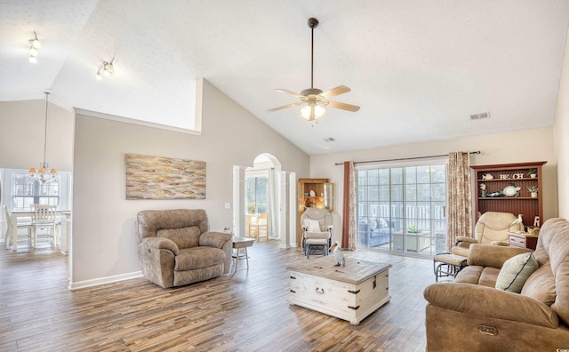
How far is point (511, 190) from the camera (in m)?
5.178
